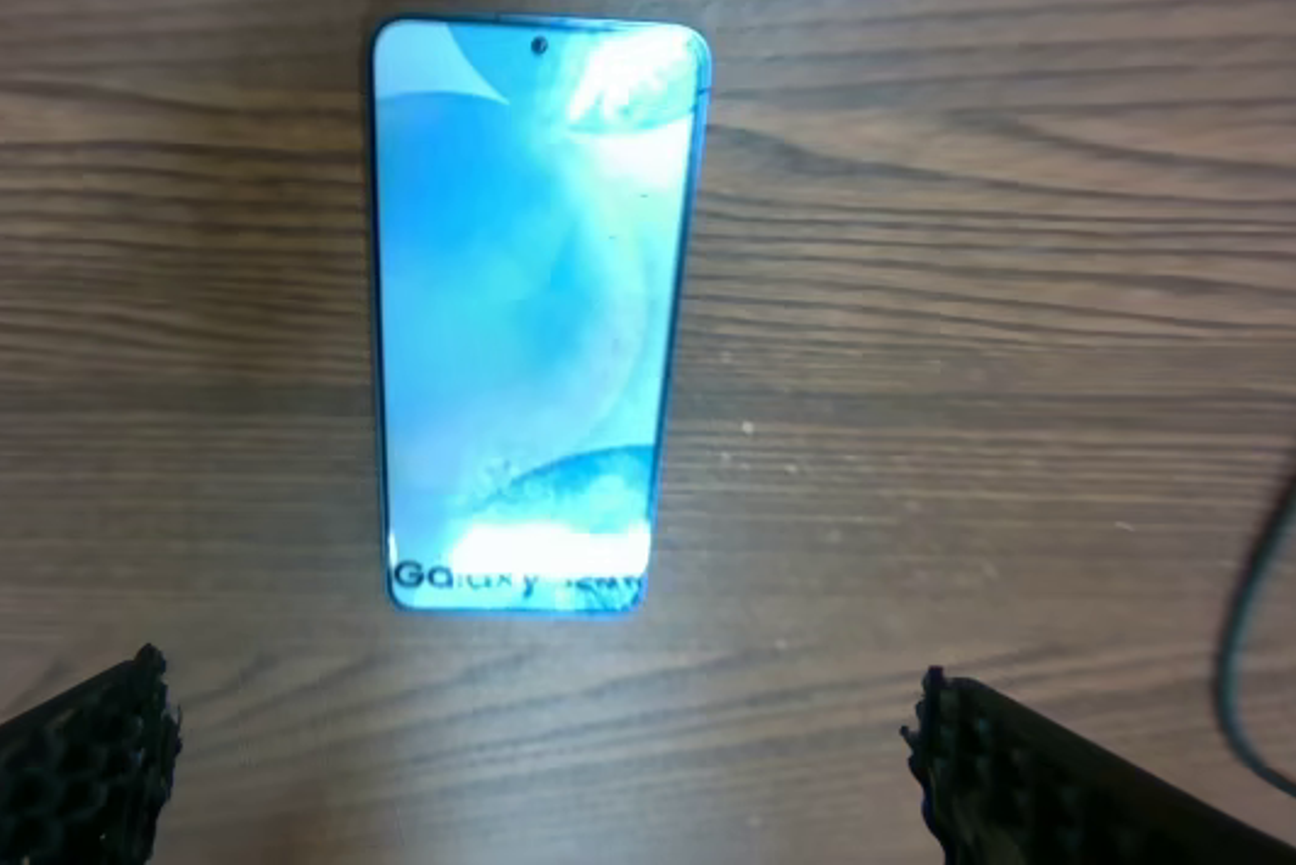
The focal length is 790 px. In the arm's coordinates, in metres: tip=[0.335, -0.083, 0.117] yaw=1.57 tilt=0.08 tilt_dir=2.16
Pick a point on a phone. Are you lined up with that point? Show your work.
Phone: at (537, 113)
Where the gripper would land: (520, 375)
Error right in the image ~ 0.005 m
Error up in the image ~ 0.063 m
Image right, in the arm's axes = (cos(yaw), sin(yaw)) = (cos(1.57), sin(1.57)) = (0.001, 1.000)
Image up, in the arm's axes = (-sin(yaw), cos(yaw)) = (-1.000, 0.001)
Move = error right * image right + error up * image up = 0.005 * (0.001, 1.000) + 0.063 * (-1.000, 0.001) = (-0.063, 0.005) m
Target = tip + move = (0.335, -0.083) + (-0.063, 0.005) = (0.272, -0.078) m
Length of the move = sqrt((-0.063)**2 + 0.005**2) = 0.063 m
Lined up (within 0.02 m)? 0.063 >= 0.02, so no
